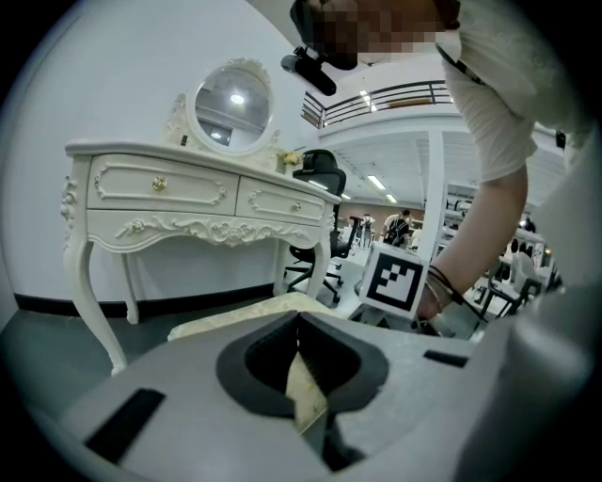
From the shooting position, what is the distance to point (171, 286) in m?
0.596

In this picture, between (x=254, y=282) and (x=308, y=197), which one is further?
(x=254, y=282)

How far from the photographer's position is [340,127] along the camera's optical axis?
2576mm

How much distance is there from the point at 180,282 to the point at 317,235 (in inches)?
31.02

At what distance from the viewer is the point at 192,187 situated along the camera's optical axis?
289mm

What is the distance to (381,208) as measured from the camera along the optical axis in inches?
203.86

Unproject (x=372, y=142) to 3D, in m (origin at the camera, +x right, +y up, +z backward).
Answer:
(1.456, 1.967, -2.320)

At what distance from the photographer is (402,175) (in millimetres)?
3553

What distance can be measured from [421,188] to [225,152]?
574.3 cm

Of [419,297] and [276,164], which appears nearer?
[419,297]

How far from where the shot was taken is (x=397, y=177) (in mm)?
3762

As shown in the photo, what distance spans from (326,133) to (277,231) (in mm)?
3519

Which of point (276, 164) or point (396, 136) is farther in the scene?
point (396, 136)

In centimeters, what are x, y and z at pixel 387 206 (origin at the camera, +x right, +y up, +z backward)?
(348.9, 136.2, -509.1)

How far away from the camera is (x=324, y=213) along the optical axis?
0.639m

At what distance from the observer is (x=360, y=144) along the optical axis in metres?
2.538

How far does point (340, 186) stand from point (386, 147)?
2.931 meters

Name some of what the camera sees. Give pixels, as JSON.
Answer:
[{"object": "seat", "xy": [235, 318]}, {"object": "round mirror", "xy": [233, 101]}]
